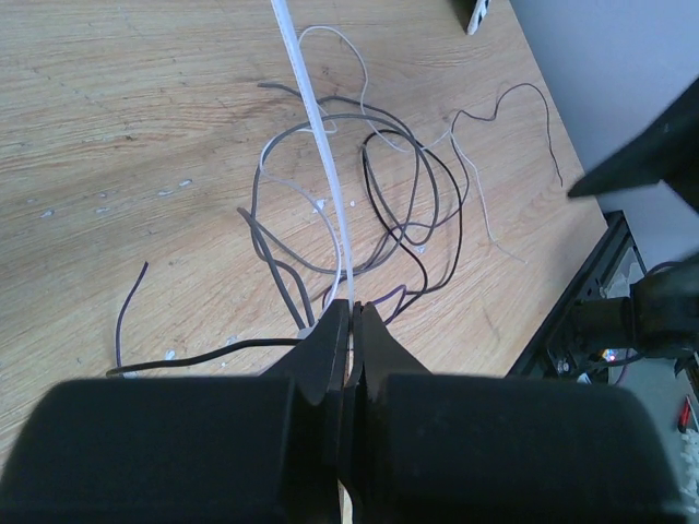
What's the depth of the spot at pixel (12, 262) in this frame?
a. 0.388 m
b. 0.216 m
b
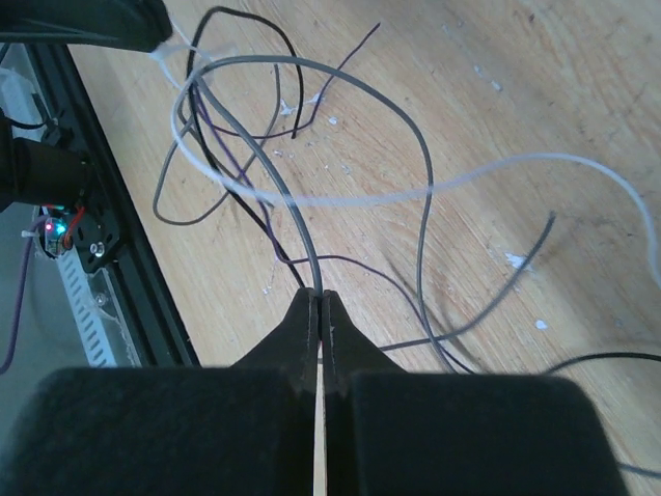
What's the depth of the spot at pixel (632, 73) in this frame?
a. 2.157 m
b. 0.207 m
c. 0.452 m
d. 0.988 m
b
